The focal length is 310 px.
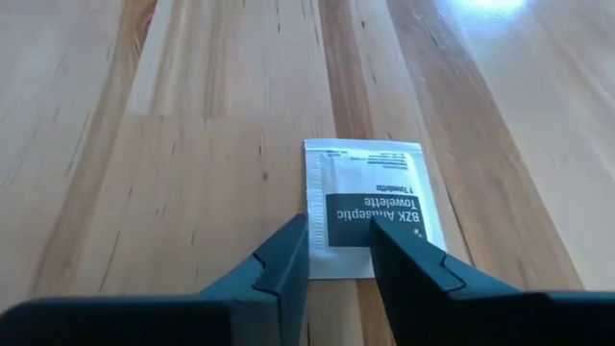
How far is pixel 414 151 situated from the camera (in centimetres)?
13.3

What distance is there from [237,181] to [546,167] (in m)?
0.137

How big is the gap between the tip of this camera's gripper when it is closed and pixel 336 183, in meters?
0.018

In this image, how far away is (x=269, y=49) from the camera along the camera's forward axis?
151mm

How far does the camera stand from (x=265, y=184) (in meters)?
0.120

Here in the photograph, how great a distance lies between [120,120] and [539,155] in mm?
183

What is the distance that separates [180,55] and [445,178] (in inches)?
5.09

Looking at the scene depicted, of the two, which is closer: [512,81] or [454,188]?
[454,188]

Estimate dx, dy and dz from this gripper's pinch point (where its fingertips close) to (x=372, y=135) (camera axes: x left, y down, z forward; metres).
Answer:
(-0.016, -0.035, 0.026)

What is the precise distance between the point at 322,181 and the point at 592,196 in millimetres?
121

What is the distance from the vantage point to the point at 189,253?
0.342 ft

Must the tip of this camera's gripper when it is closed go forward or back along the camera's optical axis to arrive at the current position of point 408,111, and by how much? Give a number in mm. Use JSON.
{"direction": "forward", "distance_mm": 36}

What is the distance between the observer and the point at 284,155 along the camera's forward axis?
0.414 feet

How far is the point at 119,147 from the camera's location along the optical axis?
11.7cm

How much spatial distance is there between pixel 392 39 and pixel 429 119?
53 mm

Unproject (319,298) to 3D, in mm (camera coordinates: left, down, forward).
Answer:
(-3, 42, 105)

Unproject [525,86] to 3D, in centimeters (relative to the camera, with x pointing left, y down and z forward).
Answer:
(-11.4, -4.6, 16.3)

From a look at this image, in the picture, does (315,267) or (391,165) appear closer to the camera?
(315,267)

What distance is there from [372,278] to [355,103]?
0.252 ft

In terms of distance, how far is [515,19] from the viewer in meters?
0.190

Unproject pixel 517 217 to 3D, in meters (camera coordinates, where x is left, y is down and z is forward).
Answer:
(-0.085, 0.018, 0.126)

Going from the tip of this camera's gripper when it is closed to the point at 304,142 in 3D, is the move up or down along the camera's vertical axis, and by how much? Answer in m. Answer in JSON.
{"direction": "up", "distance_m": 0.031}

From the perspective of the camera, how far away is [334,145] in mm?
129

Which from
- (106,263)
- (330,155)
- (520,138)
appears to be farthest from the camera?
(520,138)

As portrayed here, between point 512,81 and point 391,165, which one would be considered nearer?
point 391,165

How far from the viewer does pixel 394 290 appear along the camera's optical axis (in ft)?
0.266

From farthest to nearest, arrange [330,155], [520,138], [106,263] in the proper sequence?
[520,138] > [330,155] > [106,263]
